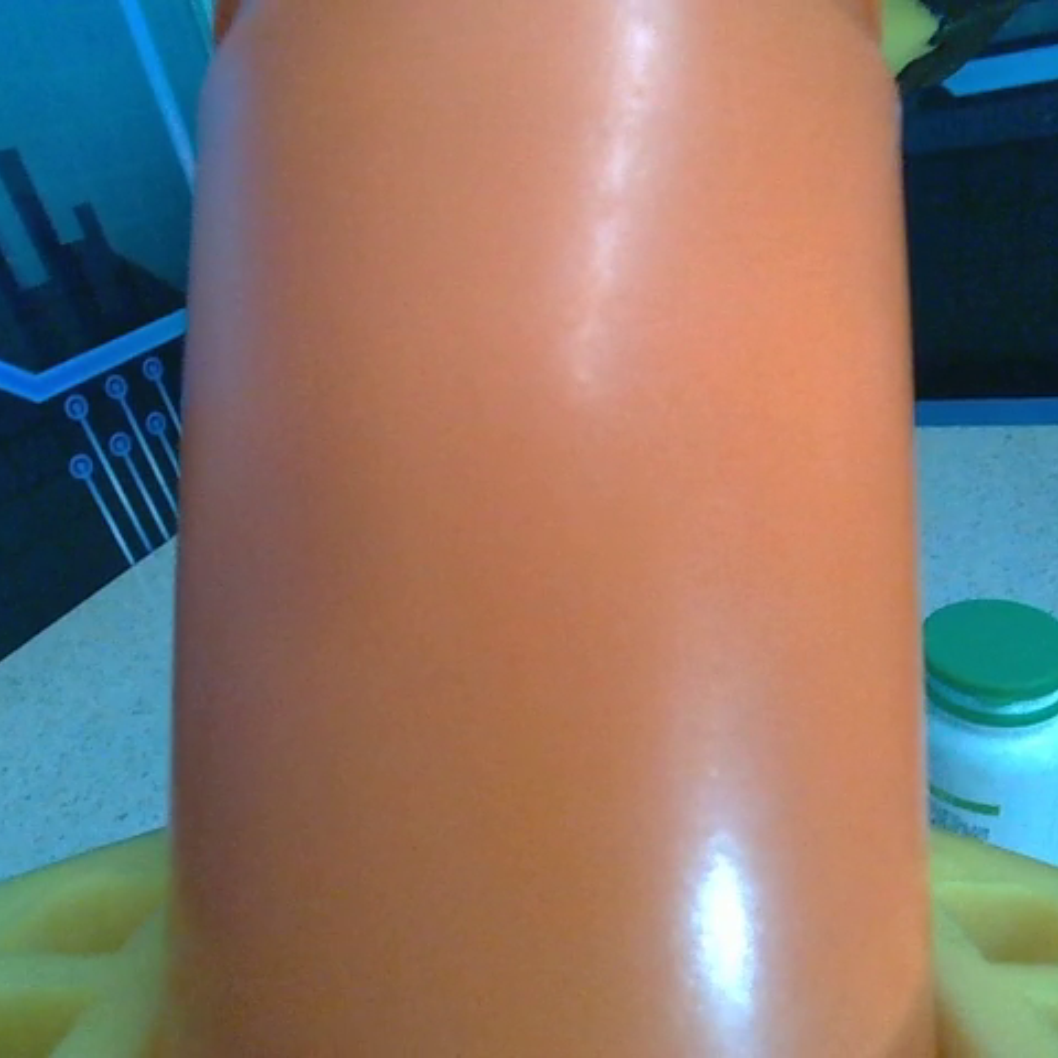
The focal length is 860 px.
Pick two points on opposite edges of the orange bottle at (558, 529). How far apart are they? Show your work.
Real size ≈ 5.0 cm
Edges: (184, 529), (911, 529)
Size in pixels = 911 − 184 = 727 px
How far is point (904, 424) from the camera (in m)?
0.060
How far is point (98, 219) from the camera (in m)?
0.625
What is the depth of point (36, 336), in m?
0.589
